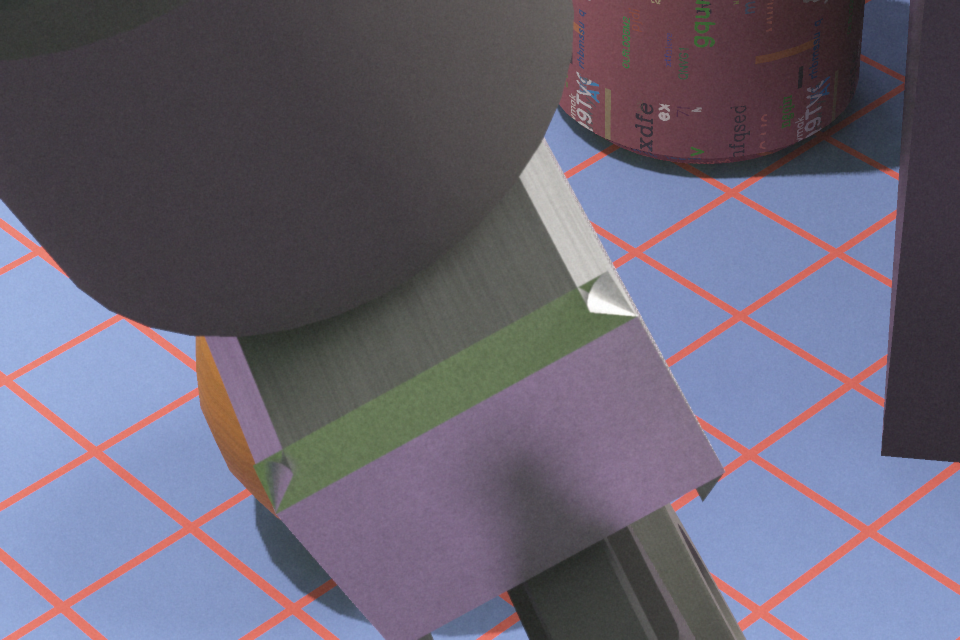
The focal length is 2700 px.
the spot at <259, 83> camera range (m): 0.239
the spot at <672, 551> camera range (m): 0.380
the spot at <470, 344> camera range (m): 0.263
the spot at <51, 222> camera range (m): 0.260
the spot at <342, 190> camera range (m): 0.253
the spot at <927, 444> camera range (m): 0.560
